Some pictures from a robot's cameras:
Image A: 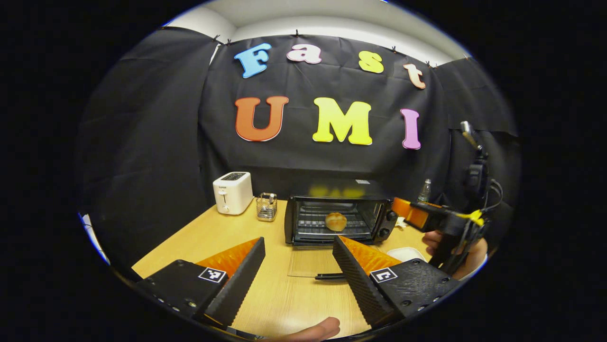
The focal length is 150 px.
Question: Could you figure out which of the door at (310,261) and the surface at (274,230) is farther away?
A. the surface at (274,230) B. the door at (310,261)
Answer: A

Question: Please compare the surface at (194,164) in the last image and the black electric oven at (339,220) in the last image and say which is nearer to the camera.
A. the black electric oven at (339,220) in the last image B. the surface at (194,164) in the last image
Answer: A

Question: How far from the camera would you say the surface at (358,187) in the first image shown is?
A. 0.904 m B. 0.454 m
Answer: B

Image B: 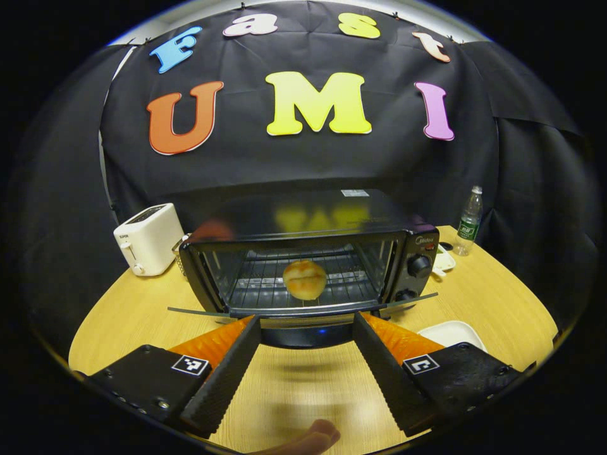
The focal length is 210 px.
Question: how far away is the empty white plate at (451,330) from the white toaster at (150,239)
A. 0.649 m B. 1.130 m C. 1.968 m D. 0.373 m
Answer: A

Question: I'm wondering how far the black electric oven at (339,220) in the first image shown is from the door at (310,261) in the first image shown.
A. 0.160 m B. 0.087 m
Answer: A

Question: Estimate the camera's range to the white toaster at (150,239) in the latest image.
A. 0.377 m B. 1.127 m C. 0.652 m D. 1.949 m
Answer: A

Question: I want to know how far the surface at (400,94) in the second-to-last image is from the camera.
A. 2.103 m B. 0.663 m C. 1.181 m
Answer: B

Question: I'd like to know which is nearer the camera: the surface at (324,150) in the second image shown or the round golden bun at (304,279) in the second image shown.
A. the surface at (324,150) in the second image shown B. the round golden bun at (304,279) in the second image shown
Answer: B

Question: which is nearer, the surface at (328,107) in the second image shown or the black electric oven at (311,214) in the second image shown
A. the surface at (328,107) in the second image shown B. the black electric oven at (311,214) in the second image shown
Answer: B

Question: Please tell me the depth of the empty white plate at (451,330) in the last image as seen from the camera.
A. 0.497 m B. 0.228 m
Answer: B

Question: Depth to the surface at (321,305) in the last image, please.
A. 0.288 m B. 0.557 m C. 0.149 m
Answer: A

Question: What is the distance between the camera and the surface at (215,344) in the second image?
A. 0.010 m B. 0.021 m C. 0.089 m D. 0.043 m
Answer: C

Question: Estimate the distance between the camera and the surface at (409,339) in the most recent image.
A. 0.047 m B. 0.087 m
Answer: B

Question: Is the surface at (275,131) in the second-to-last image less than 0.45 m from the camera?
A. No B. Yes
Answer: A

